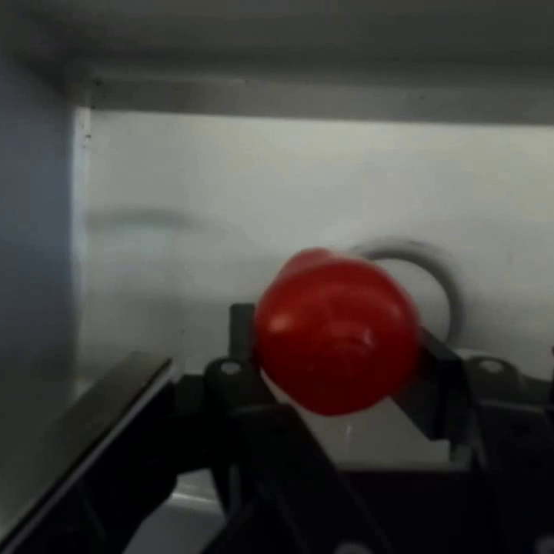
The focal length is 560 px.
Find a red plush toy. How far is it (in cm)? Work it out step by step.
Location: (335, 324)
Edge pixels: (275, 280), (400, 389)
Size in pixels = √((400 − 275)² + (389 − 280)²) = 166 px
True size ≈ 4.0 cm
Depth = focal length × true size ÷ size in pixels = 560 × 4.0 ÷ 166 = 13.5 cm
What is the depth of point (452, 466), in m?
0.098
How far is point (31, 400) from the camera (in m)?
0.192
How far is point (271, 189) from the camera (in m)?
0.175
